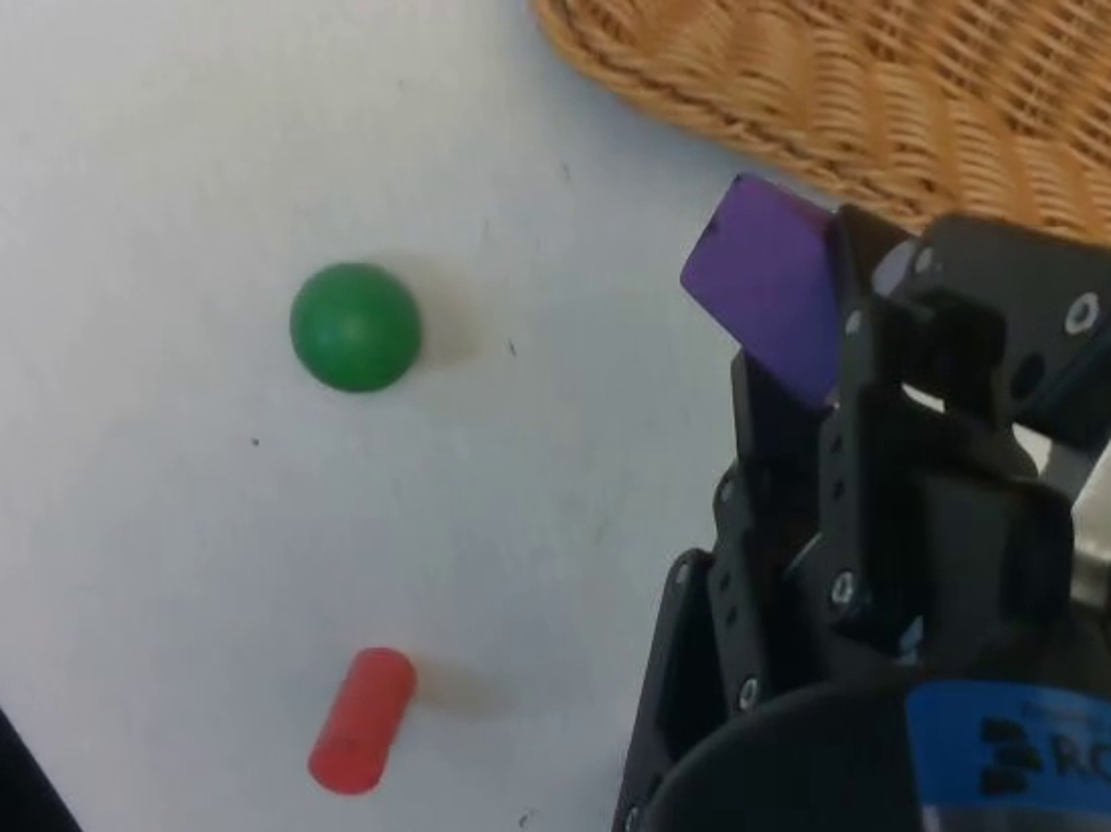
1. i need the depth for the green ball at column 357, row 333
40.8 cm
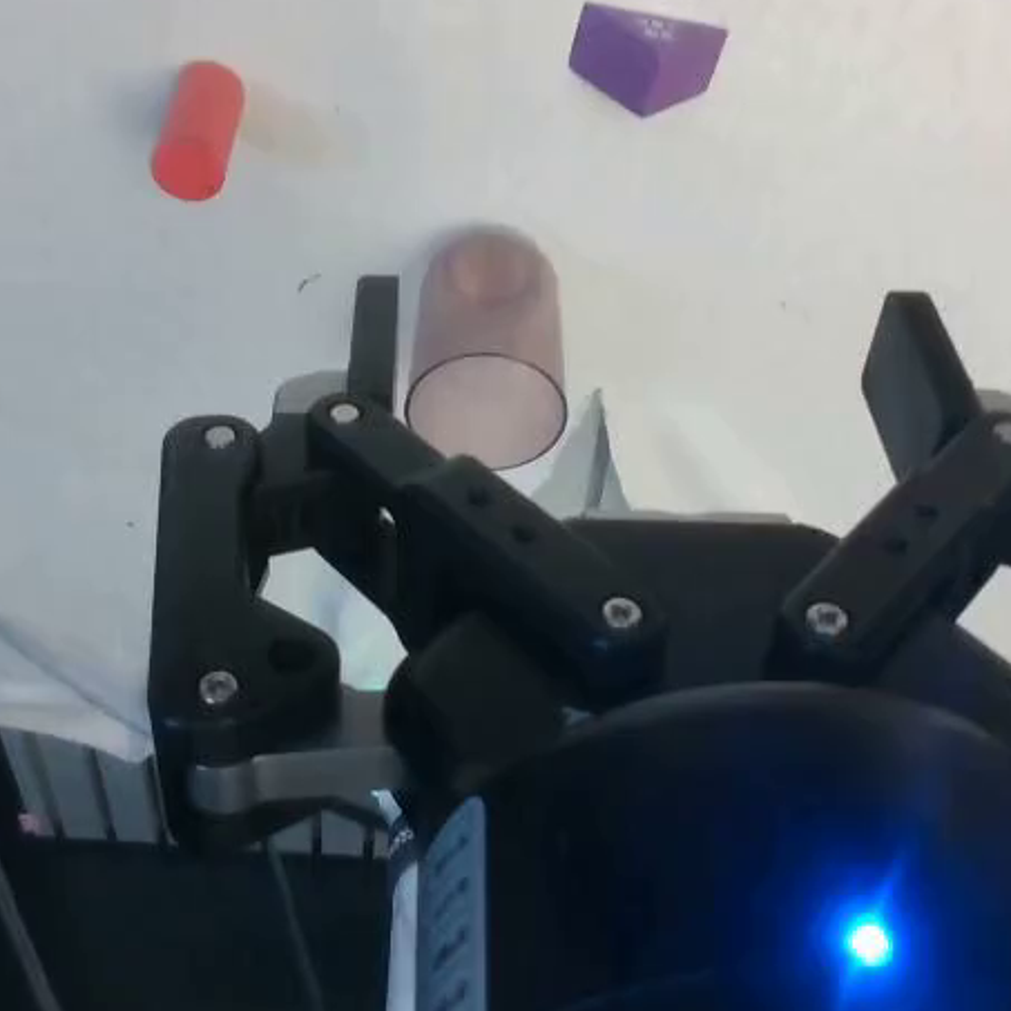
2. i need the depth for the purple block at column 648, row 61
51.9 cm
